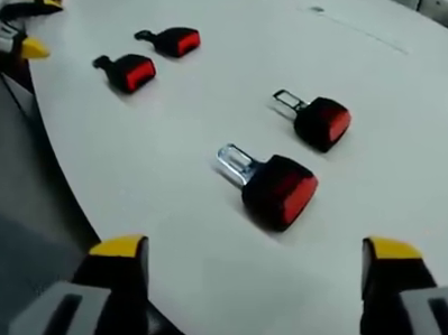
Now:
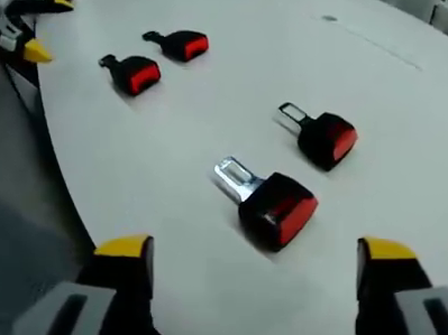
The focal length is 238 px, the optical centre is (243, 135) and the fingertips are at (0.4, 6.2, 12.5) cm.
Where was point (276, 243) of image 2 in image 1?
[281, 223]
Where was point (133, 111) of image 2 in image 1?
[129, 108]
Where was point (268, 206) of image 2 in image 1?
[270, 187]
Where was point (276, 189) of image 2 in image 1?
[277, 171]
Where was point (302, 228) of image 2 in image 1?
[305, 206]
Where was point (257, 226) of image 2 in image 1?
[261, 208]
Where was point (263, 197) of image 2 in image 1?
[264, 179]
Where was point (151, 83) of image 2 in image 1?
[146, 80]
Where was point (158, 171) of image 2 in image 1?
[159, 164]
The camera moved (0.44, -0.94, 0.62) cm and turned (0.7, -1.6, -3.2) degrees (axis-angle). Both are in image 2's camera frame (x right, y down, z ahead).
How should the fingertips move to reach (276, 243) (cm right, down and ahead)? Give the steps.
In image 1: (281, 223)
Lens distortion: too large to triangulate
Depth by eye ≈ 15.9 cm
Right of the camera ≈ 2.4 cm
Down from the camera ≈ 7.9 cm
From the fingertips = (right, down, depth) − fingertips = (2.4, 7.9, 15.9) − (0.4, 6.2, 12.5) = (2.0, 1.7, 3.4) cm
Between the fingers? no
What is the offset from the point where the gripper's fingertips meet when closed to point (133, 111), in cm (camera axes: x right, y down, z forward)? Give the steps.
In image 1: (129, 108)
Lens distortion: too large to triangulate
Depth by eye ≈ 26.4 cm
Right of the camera ≈ -13.3 cm
Down from the camera ≈ -2.9 cm
From the fingertips = (right, down, depth) − fingertips = (-13.3, -2.9, 26.4) − (0.4, 6.2, 12.5) = (-13.7, -9.1, 13.9) cm
Between the fingers? no
